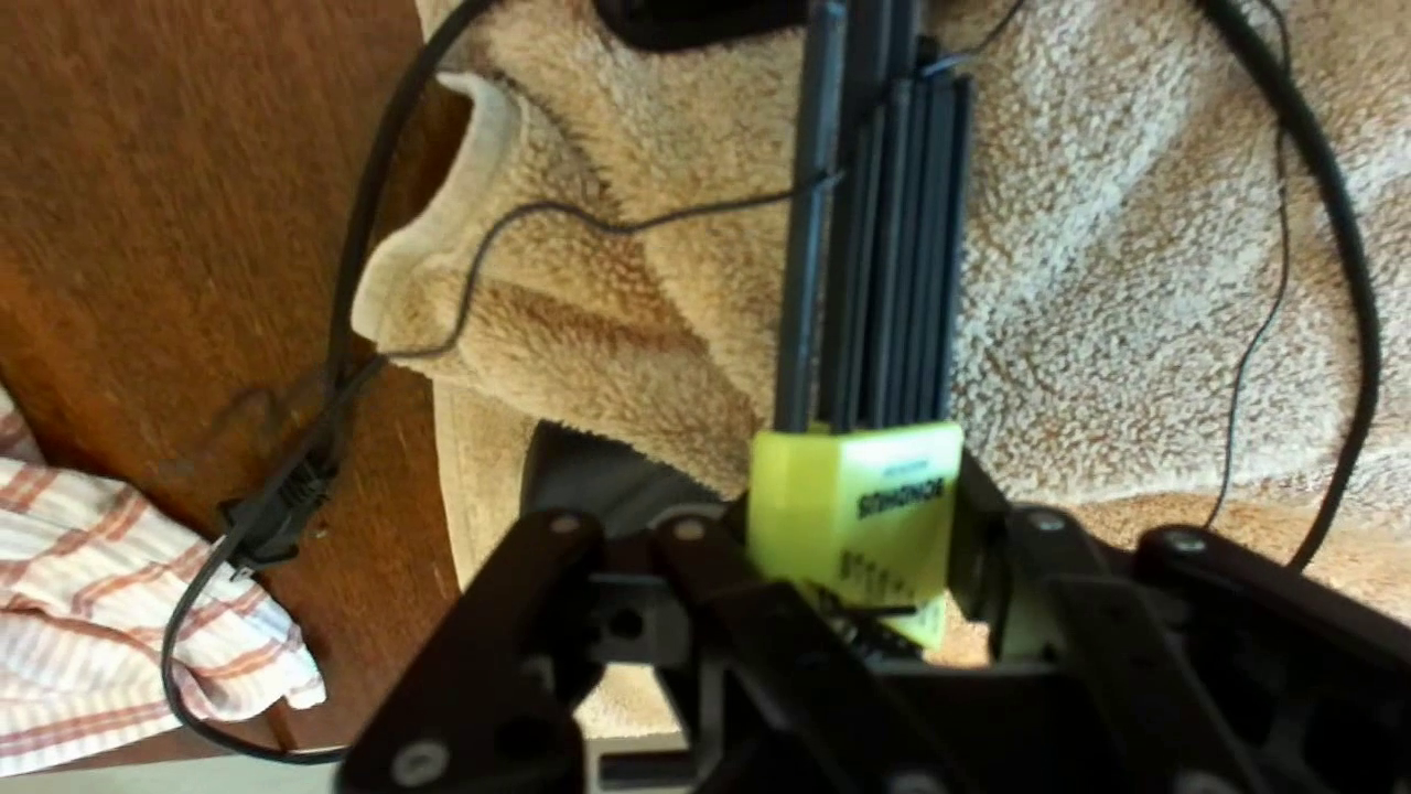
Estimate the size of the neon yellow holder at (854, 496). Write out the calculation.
Actual size: about 3.0 cm
Opposite edges: (854, 432), (854, 608)
Apparent size = 608 - 432 = 176 px
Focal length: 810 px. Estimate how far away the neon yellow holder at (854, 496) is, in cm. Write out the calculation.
Distance = focal length * actual size / apparent size = 810 * 3.0 / 176 = 13.8 cm
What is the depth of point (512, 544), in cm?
11.9
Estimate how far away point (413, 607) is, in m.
0.310
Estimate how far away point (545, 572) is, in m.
0.110
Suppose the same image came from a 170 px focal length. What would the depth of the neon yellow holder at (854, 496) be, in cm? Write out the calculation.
Distance = focal length * actual size / apparent size = 170 * 3.0 / 176 = 2.9 cm
